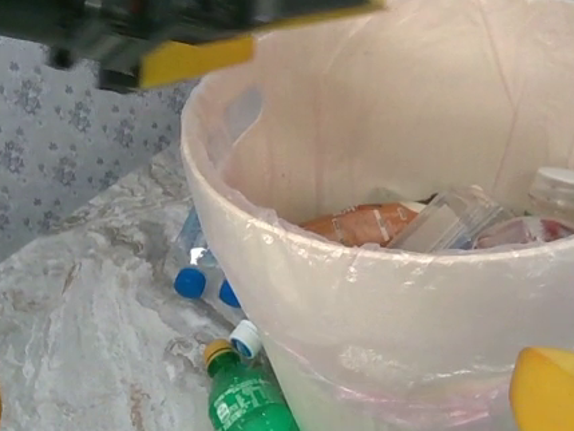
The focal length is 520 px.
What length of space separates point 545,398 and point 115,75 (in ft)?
0.677

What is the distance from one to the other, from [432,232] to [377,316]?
167mm

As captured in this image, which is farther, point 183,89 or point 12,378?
point 183,89

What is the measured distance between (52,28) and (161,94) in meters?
0.738

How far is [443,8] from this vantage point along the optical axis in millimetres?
370

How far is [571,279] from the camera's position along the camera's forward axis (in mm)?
183

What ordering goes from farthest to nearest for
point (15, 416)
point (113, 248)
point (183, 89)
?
point (183, 89)
point (113, 248)
point (15, 416)

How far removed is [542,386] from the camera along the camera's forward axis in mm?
90

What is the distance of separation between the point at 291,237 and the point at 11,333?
1.675ft

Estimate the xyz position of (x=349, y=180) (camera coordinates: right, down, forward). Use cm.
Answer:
(5.4, -3.2, 46.1)

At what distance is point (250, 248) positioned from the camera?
8.64 inches

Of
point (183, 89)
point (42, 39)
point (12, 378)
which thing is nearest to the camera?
point (42, 39)

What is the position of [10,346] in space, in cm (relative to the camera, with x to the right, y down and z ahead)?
(-31.0, 14.6, 57.2)

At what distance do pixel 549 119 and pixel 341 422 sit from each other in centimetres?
24.8

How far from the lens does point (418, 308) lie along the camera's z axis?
0.638 ft

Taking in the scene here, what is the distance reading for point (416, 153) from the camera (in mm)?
447

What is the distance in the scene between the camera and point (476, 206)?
341mm

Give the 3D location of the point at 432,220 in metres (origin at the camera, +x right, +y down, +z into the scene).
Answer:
(0.098, 0.002, 0.361)

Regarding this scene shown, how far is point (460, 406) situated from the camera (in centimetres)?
24.2

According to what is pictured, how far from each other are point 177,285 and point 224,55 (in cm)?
35.4

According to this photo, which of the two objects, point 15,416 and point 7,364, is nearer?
point 15,416

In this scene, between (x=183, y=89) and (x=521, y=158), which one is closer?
(x=521, y=158)

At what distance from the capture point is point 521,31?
13.99 inches
